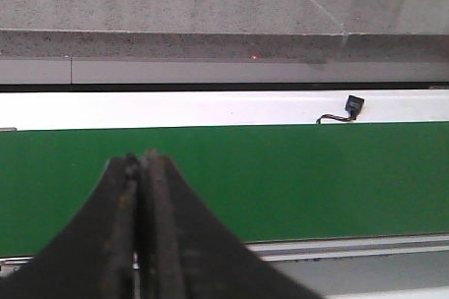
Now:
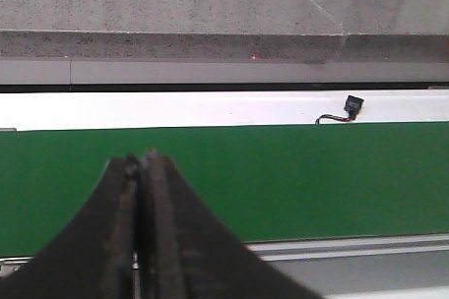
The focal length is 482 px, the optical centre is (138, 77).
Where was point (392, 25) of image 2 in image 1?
[393, 24]
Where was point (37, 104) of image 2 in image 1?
[38, 104]
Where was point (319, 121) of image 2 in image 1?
[320, 121]
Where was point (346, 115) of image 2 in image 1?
[346, 115]
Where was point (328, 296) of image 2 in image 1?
[328, 296]
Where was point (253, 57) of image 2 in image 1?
[254, 57]
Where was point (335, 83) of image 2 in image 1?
[336, 82]
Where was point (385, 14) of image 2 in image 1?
[386, 13]
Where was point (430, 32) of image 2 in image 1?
[431, 32]
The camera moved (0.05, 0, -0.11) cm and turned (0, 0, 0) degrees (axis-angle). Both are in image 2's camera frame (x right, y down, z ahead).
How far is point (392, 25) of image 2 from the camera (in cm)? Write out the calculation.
In image 1: (393, 24)
Lens distortion: small
Without the rotation = (393, 24) rotated by (0, 0, 0) degrees = (393, 24)
Parallax in x = 393 - 392 = 1 px, too small to triangulate
Depth ≈ 70.8 cm
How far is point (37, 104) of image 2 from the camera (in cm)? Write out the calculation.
In image 1: (38, 104)
Lens distortion: small
Without the rotation = (38, 104) rotated by (0, 0, 0) degrees = (38, 104)
Parallax in x = 38 - 37 = 1 px, too small to triangulate
Depth ≈ 64.0 cm
